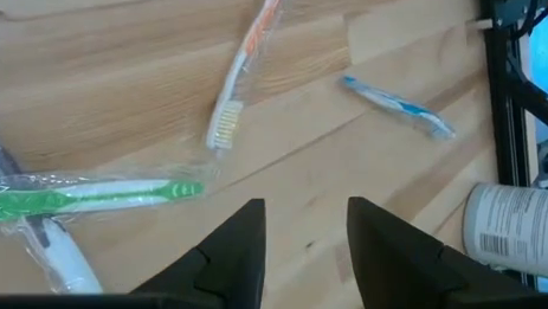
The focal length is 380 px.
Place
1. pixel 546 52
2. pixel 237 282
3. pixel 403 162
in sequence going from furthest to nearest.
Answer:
pixel 546 52 > pixel 403 162 > pixel 237 282

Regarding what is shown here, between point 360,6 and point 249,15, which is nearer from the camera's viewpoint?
point 249,15

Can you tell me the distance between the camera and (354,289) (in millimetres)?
349

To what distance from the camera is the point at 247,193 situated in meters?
0.261

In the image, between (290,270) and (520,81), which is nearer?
(290,270)

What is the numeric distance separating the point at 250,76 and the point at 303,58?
0.054 metres

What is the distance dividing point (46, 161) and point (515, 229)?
47.8 centimetres

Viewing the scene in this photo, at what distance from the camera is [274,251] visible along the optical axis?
281 millimetres

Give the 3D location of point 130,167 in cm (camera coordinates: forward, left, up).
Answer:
(20.8, 7.7, -0.7)

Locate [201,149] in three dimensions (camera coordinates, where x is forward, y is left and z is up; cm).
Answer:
(23.6, 4.4, 0.3)

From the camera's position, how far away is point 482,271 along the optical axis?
6.4 centimetres

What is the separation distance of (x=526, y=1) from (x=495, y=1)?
51 millimetres

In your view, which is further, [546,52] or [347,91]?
[546,52]

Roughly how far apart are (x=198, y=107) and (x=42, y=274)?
0.117 metres

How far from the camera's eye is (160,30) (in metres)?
0.212

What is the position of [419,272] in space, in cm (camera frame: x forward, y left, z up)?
(6.6, -2.5, -2.0)

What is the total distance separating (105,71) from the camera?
0.641 ft

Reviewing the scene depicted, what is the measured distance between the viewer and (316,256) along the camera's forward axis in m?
0.312

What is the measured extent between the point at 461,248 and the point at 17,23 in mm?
516

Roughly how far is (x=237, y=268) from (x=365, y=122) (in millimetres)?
295

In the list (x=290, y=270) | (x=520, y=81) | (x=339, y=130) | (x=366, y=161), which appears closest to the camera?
(x=290, y=270)

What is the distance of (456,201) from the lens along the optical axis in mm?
477

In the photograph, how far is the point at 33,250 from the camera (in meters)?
0.180
